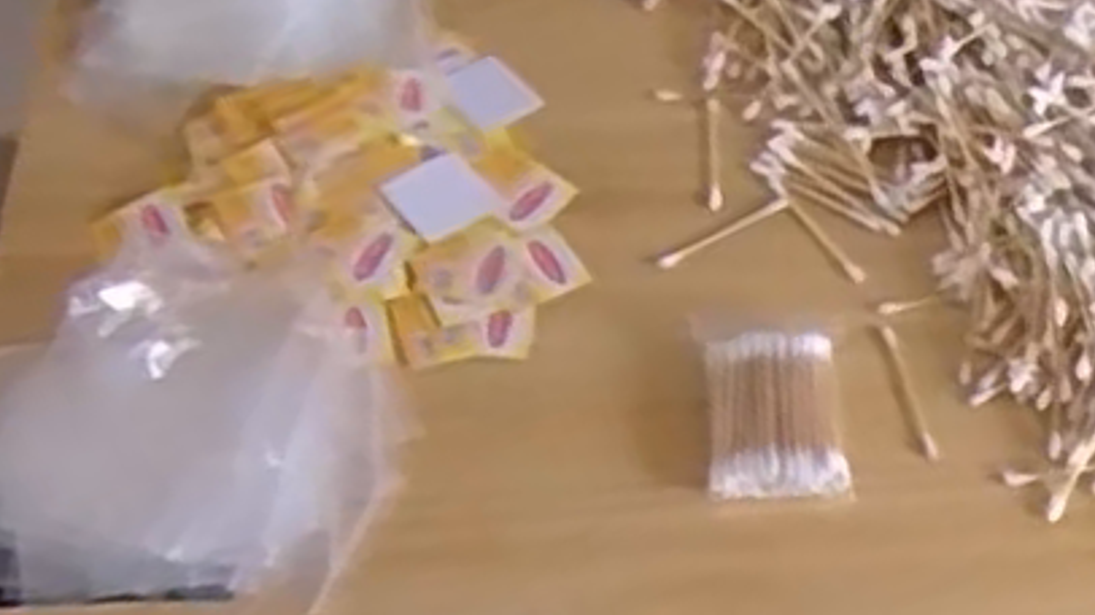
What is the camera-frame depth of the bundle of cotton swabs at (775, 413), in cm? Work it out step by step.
Opposite edges: (775, 327), (775, 500)
Physical size parallel to the image plane: about 7.2 cm
Size in the image = 500 - 327 = 173 px
Focal length: about 1640 px
Distance from the camera = focal length * physical size / size in the image = 1640 * 7.2 / 173 = 68.3 cm
